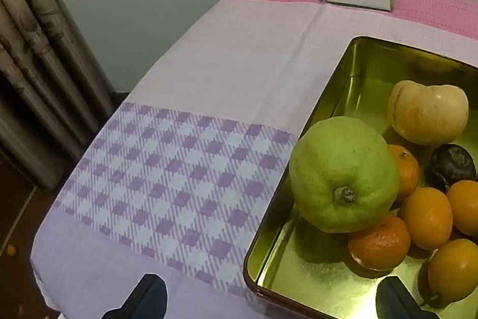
1. Swiping on a touchscreen showing this image from the yellow fruit at (473, 205) straight over to the green fruit at (343, 176), would the swipe go right or left?
Left
2. Sweeping your eyes across this photo in one direction, from which side, right or left, should you start so that the green fruit at (343, 176) is seen before the yellow fruit at (473, 205)?
Left
